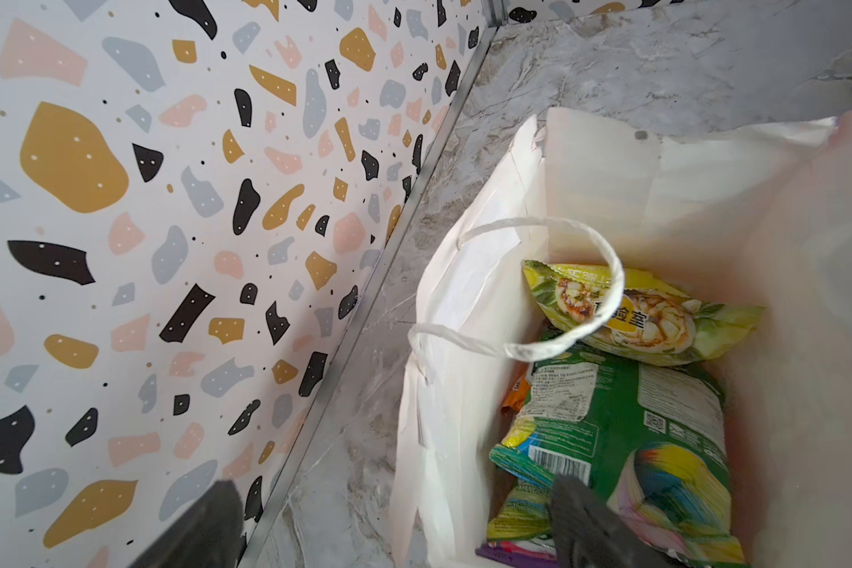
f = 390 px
Q1. Suppose a cable pulls the yellow packet near <645, 315> and the purple packet near <522, 559> toward the lens at the same speed. Does the yellow packet near <645, 315> arrive first?
A1. no

Q2. If this photo were rotated 90 degrees clockwise, would the yellow packet near <645, 315> end up nearer the top or bottom?
A2. bottom

Q3. During a left-to-right gripper sweep in the camera's view, is the green packet near <627, 428> reached after or before the gripper's present spot?
A3. after

Q4. Switching sharp focus from the purple packet near <522, 559> to the yellow packet near <645, 315>, should the focus distance move farther or nearer?
A4. farther

